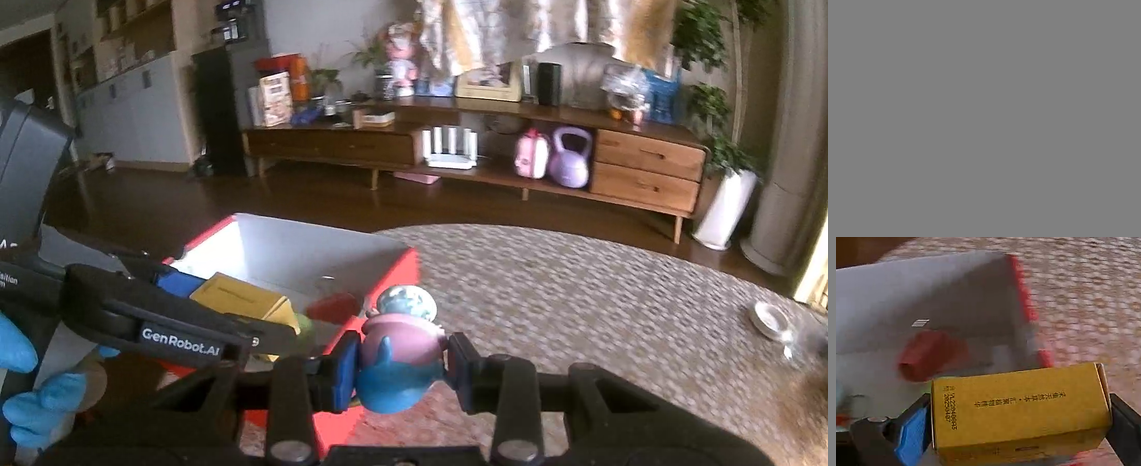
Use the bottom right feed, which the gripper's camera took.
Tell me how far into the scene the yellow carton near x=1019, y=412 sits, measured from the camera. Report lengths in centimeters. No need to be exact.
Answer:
The distance between the lens and the yellow carton near x=1019, y=412 is 14 centimeters.
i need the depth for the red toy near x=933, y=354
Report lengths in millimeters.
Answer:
The red toy near x=933, y=354 lies at roughly 344 millimeters from the camera.
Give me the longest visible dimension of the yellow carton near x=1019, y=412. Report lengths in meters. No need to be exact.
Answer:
The span of the yellow carton near x=1019, y=412 along its longest direction is 0.07 meters.
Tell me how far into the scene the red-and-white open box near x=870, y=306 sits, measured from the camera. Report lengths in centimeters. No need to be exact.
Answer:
From the lens, the red-and-white open box near x=870, y=306 is about 34 centimeters away.
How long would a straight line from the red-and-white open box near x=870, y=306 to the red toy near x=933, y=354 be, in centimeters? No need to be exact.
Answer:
The straight-line distance between the red-and-white open box near x=870, y=306 and the red toy near x=933, y=354 is 8 centimeters.
